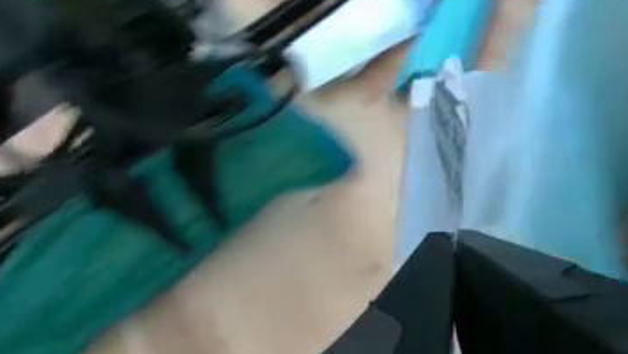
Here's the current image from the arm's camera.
<question>depth from camera for the spot at pixel (271,138)</question>
<answer>Somewhere near 0.527 m.</answer>
<question>how far away is the spot at pixel (73,312) from the camera in this shot</question>
<answer>The camera is 0.532 m from the spot at pixel (73,312).</answer>
<question>So which is further, the spot at pixel (9,213) or the spot at pixel (526,349)?</question>
<answer>The spot at pixel (9,213), by depth.</answer>
<question>Estimate depth: the spot at pixel (0,319).</question>
<answer>It's 0.534 m away.</answer>
<question>From the camera's point of view, how much farther is the spot at pixel (115,160) than the spot at pixel (559,292)?</question>
<answer>About 0.344 m.</answer>
<question>How far off is the spot at pixel (0,319) from the spot at pixel (9,213)?</question>
<answer>They're about 0.165 m apart.</answer>
